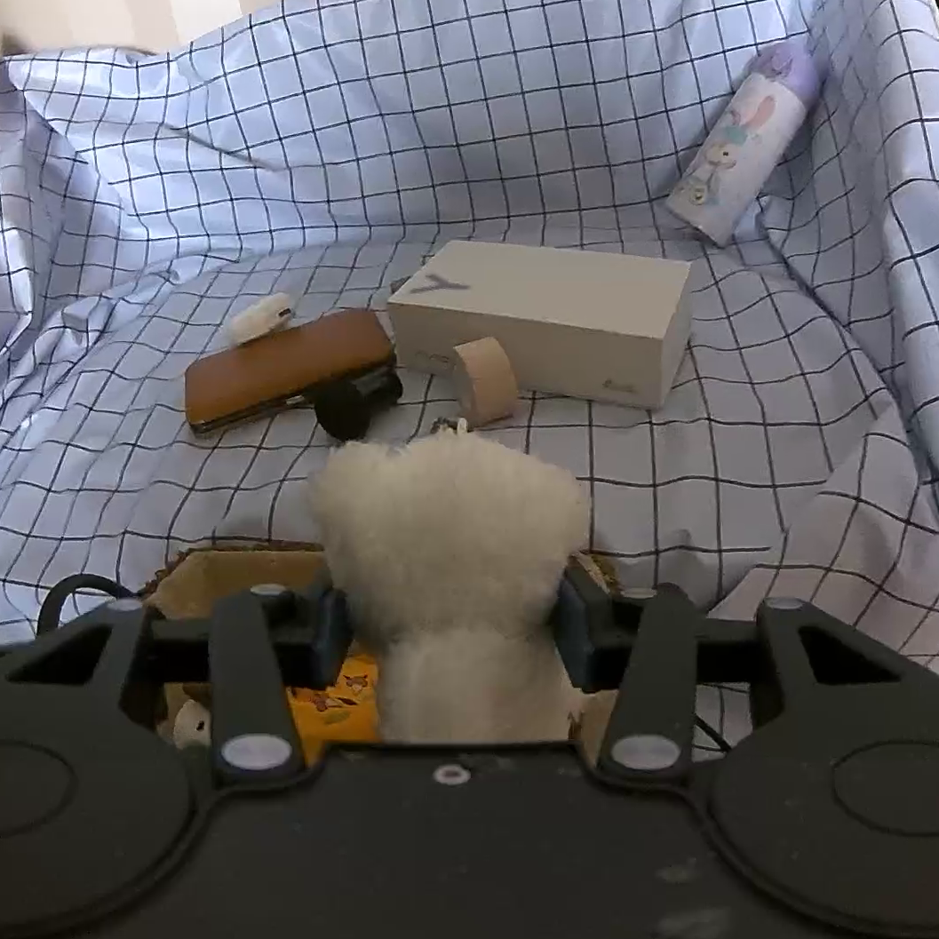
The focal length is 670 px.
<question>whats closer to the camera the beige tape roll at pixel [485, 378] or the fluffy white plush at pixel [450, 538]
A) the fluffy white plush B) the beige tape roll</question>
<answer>A) the fluffy white plush</answer>
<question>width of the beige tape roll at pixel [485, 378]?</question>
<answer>3 centimetres</answer>
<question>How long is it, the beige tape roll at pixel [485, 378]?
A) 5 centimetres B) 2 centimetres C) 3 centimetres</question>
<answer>A) 5 centimetres</answer>
